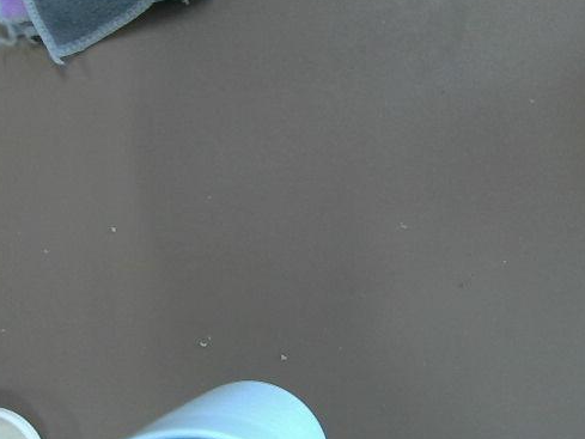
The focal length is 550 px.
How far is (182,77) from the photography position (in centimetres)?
31.6

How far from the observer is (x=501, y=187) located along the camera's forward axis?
0.291m

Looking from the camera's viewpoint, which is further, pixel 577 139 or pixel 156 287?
pixel 156 287

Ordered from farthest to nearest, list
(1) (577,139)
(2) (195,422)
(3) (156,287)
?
(3) (156,287) > (1) (577,139) > (2) (195,422)

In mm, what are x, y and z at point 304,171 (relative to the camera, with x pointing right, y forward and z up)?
(7, 306, 26)

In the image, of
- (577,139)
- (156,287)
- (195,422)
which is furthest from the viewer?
(156,287)

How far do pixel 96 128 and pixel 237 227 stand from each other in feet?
0.335

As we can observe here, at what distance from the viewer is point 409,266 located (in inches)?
11.70

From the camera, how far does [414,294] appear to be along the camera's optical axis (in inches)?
11.68

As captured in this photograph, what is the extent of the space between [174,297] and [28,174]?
11.5 centimetres

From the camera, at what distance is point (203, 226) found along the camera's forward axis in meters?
0.313

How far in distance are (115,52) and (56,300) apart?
150mm

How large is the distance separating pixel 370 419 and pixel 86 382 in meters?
0.165

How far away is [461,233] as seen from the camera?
0.294 meters

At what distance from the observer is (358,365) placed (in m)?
0.301

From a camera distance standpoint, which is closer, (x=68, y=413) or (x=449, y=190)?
(x=449, y=190)

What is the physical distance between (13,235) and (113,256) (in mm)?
64

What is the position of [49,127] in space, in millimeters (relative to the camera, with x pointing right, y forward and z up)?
(-143, 327, 54)

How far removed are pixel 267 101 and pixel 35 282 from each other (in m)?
0.174

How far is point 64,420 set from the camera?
325 millimetres

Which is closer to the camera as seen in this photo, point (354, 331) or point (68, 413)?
point (354, 331)

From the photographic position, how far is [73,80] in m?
0.325

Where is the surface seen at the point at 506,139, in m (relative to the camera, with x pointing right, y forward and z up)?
(0.112, 0.291, 0.042)
